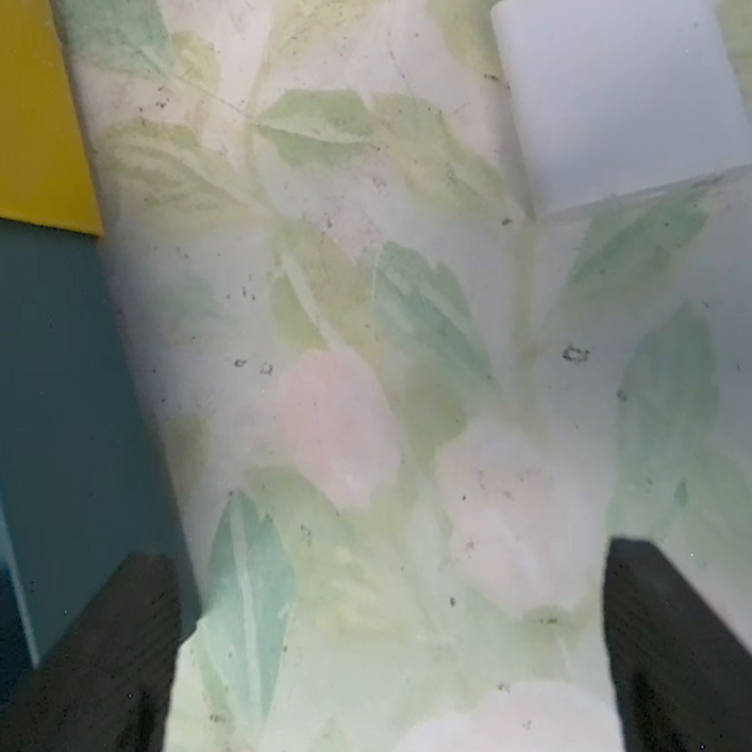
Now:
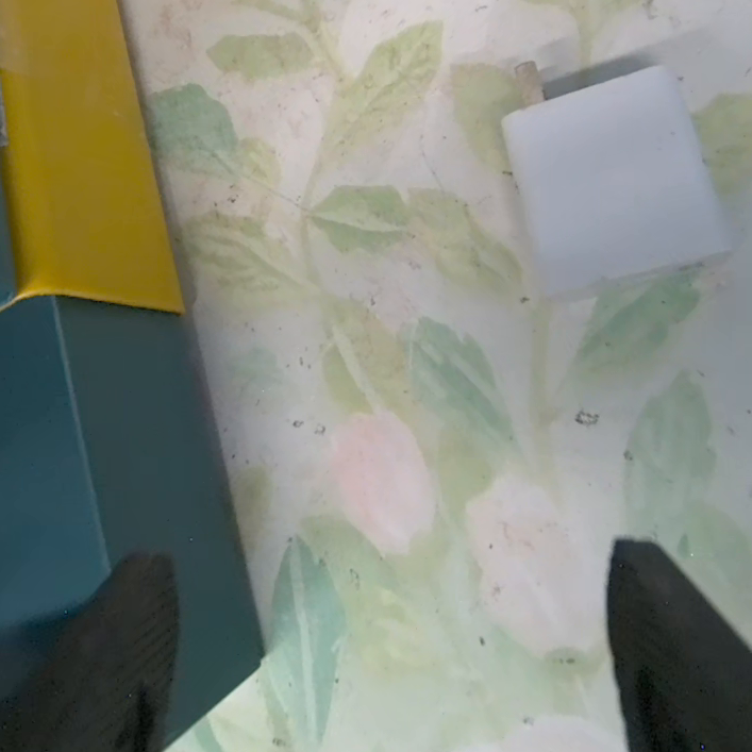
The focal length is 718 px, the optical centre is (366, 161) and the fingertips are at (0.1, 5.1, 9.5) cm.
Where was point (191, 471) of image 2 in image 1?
[112, 418]
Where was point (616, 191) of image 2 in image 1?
[626, 93]
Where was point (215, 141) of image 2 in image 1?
[140, 35]
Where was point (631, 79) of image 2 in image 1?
out of view
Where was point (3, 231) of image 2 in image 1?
out of view
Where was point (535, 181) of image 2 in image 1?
[530, 81]
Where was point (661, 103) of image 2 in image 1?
out of view
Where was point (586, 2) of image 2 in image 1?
out of view
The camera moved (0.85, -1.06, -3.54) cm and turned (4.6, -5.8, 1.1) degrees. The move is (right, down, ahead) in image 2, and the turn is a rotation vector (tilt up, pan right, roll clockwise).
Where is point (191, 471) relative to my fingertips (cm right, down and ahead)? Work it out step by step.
In image 1: (112, 418)
Lens distortion: small, but non-square pixels can throw off triangulation
Estimated depth: about 22.6 cm
Right of the camera: about -5.5 cm
Down from the camera: about 9.1 cm
From the fingertips = (right, down, depth) - fingertips = (-5.5, 9.1, 22.6) - (0.1, 5.1, 9.5) = (-5.6, 4.0, 13.1) cm
Would the fingertips close on that exact spot? no
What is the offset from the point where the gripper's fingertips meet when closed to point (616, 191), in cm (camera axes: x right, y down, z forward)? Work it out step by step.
In image 1: (626, 93)
Lens distortion: small
Without the rotation = (626, 93) rotated by (-4.6, 5.8, -1.1) degrees = (709, 143)
Disparity in x = 709 - 616 = 93 px
Pixels from centre = 709 - 366 = 343 px
Depth = (focal length * move right - pixels from centre * move ahead) / disparity = (718 * 0.85 - 343 * (-3.54)) / 93 = (610.3 - (-1214.22)) / 93 = 1824.52 / 93 = 19.6 cm
Right of the camera = (x - centre x) * depth / focal length = (616 - 366) * 19.6 / 718 = 6.8 cm
Down from the camera = (y - centre y) * depth / focal length = (191 - 161) * 19.6 / 718 = 0.8 cm
From the fingertips = (right, down, depth) - fingertips = (6.8, 0.8, 19.6) - (0.1, 5.1, 9.5) = (6.7, -4.3, 10.1) cm
Would the fingertips close on that exact spot? no
